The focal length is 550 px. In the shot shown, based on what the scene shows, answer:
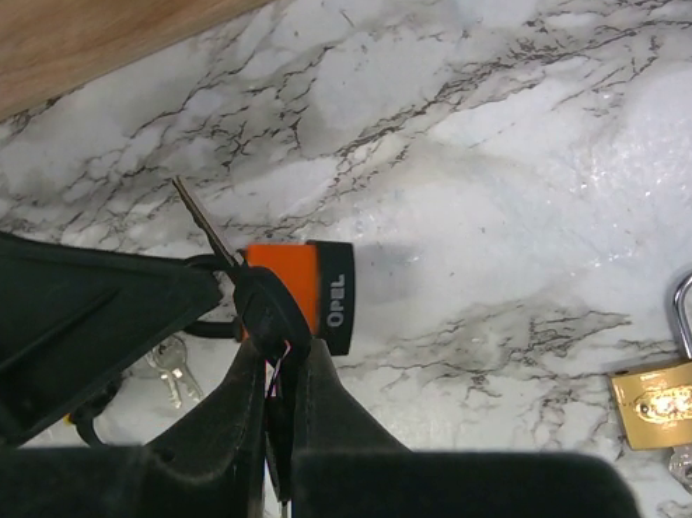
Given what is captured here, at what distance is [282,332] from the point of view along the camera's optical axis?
11.4 centimetres

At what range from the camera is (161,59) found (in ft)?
0.976

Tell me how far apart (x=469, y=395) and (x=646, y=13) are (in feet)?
0.576

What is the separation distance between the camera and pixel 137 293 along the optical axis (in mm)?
187

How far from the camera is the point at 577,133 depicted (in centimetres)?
23.9

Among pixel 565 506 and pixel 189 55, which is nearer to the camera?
pixel 565 506

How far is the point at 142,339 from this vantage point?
0.188 m

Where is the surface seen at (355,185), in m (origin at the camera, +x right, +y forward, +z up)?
(0.004, 0.268, 0.035)

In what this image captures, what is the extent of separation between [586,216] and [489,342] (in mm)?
68

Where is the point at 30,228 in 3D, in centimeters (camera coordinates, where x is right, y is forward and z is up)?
(-19.5, 32.8, 1.9)

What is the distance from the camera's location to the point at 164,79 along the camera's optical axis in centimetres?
29.7

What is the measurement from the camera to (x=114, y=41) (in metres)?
0.291

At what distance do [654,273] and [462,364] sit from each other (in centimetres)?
8.8

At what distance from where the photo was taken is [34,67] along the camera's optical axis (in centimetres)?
30.8

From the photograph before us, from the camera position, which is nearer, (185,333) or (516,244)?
(516,244)

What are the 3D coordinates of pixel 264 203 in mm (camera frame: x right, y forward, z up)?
(-42, 282, 28)

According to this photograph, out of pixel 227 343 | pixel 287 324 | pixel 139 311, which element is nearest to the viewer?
pixel 287 324

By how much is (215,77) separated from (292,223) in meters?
0.088

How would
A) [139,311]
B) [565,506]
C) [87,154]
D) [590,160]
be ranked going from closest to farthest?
1. [565,506]
2. [139,311]
3. [590,160]
4. [87,154]

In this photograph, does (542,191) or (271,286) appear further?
(542,191)

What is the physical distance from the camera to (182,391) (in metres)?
0.299

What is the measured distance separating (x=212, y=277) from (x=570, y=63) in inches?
6.83

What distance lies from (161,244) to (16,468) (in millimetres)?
281
